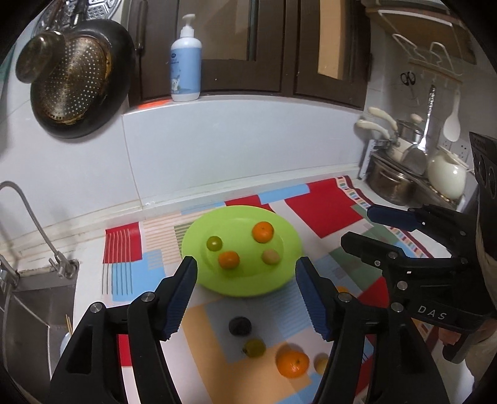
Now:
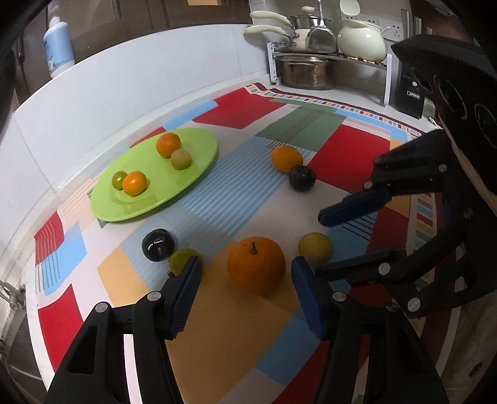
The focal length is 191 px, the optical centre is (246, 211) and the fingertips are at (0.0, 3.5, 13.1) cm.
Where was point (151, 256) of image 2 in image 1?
[234, 333]
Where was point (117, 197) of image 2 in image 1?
[208, 258]
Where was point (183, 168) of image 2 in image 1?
[269, 264]
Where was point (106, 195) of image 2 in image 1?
[197, 248]
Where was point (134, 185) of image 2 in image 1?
[229, 263]
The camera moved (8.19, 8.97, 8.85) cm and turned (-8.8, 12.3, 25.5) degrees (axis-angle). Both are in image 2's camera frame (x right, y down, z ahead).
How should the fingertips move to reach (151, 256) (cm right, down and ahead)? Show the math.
Match in image 1: (234, 333)
Lens distortion: too large to triangulate
Depth by eye: about 14.5 cm
Right of the camera: about -8.1 cm
Down from the camera: about 3.9 cm
From the fingertips = (right, down, depth) - fingertips = (-8.1, 3.9, 14.5) - (0.0, 3.5, 13.1) = (-8.1, 0.4, 1.4) cm
Is that point where the fingertips would close? no
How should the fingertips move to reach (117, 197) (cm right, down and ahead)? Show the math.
Match in image 1: (208, 258)
Lens distortion: too large to triangulate
Depth by eye: about 22.8 cm
Right of the camera: about -18.4 cm
Down from the camera: about -2.0 cm
From the fingertips = (right, down, depth) - fingertips = (-18.4, -2.0, 22.8) - (0.0, 3.5, 13.1) = (-18.4, -5.5, 9.7) cm
Is that point where the fingertips would close? no
